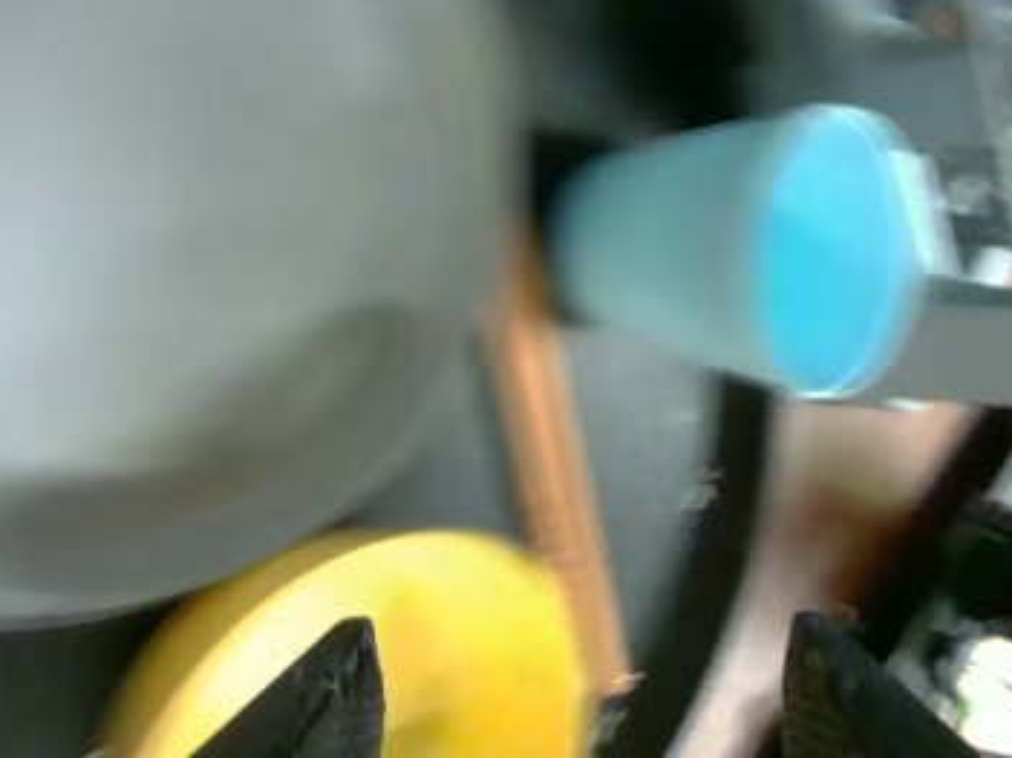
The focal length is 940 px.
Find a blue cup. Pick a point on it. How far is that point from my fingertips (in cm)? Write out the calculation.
Where the fingertips would meet: at (580, 665), depth ≈ 9.5 cm
Blue cup: at (751, 240), depth ≈ 22.5 cm
Forward = object depth − fingertip depth = 22.5 − 9.5 = 13.0 cm
Right of the fingertips ≈ 4.0 cm
Down from the fingertips ≈ -5.6 cm
Distance = √(forward² + right² + down²) = √(13.0² + 4.0² + (-5.6)²) = 14.7 cm
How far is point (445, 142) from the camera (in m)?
0.249
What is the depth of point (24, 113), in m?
0.189
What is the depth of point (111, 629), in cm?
21.2
